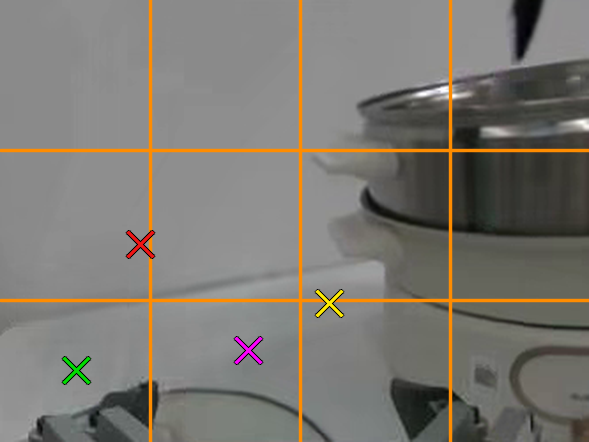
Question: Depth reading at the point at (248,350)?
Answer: 56.0 cm, roughly.

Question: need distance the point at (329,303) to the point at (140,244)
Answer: The distance is about 25.1 cm.

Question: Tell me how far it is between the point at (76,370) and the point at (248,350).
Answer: roughly 17.5 cm

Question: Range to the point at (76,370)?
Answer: That's 55.9 cm.

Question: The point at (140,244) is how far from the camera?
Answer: It's roughly 71.8 cm from the lens.

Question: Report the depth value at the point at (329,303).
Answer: 64.7 cm.

